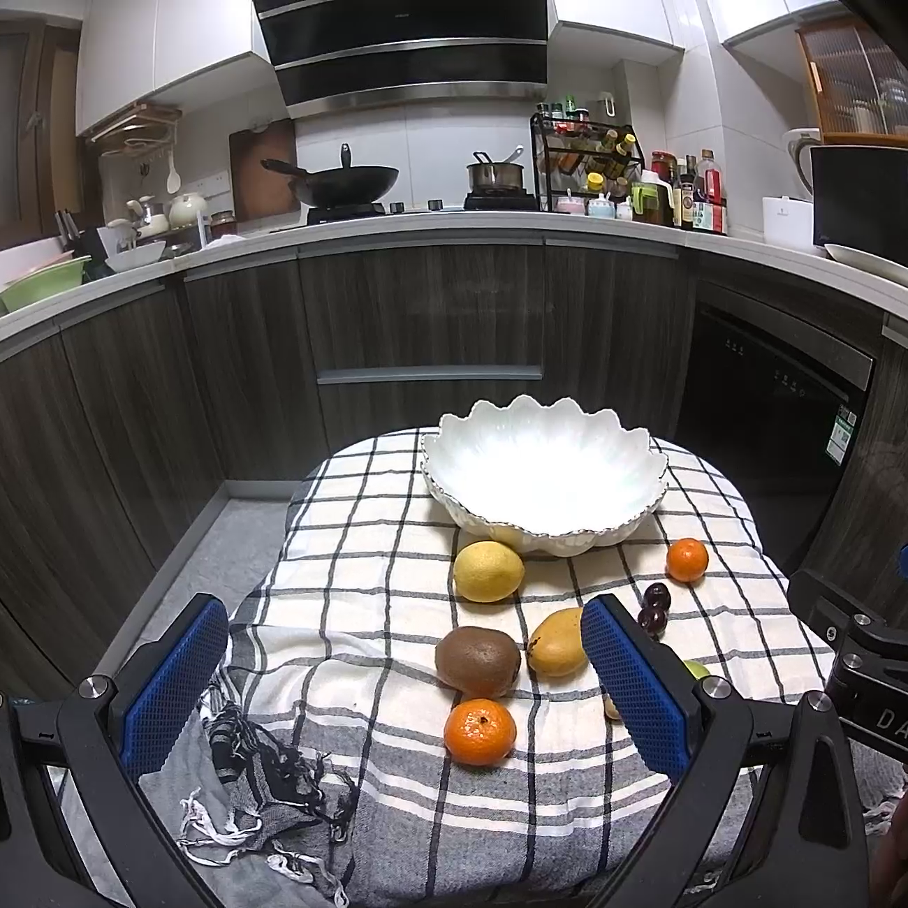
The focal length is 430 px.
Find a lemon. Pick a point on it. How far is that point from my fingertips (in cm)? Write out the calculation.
Where the fingertips would meet: at (403, 587), depth ≈ 13.1 cm
Lemon: at (488, 572), depth ≈ 34.7 cm
Ahead = object depth − fingertip depth = 34.7 − 13.1 = 21.6 cm
Right of the fingertips ≈ 7.0 cm
Down from the fingertips ≈ 4.6 cm
Distance = √(ahead² + right² + down²) = √(21.6² + 7.0² + 4.6²) = 23.2 cm
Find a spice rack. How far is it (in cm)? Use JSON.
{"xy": [566, 146], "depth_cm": 97.2}
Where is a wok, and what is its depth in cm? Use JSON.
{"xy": [348, 184], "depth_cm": 97.6}
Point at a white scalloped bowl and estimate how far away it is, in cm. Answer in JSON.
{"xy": [558, 480], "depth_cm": 51.9}
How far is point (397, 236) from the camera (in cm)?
88.9
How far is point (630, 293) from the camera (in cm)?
87.8
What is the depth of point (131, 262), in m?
0.91
